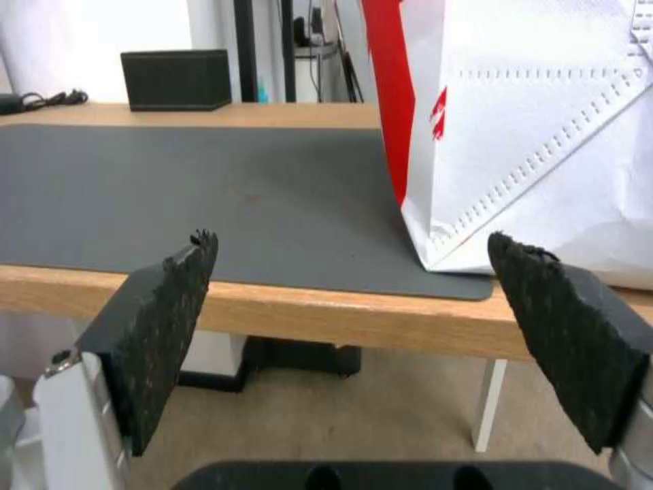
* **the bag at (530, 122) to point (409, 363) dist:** 117.6 cm.
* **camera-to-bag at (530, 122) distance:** 19.6 cm.
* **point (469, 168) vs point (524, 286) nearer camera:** Point (524, 286).
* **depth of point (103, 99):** 89.1 cm.
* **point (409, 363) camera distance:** 128.6 cm.
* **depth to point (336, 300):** 23.1 cm.
